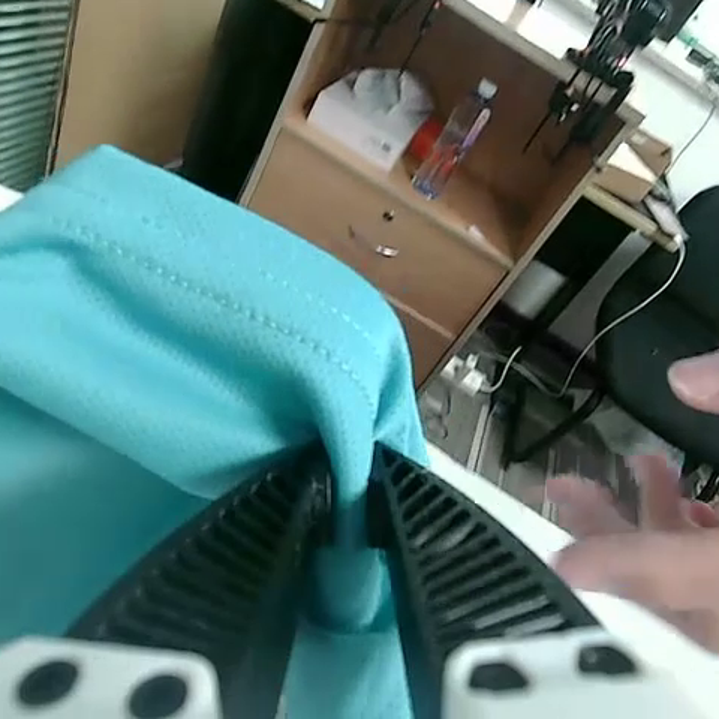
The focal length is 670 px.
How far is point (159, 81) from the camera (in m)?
1.577
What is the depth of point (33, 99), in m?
1.237
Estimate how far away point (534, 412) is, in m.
1.999
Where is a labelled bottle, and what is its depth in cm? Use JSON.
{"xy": [466, 120], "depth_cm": 130.0}
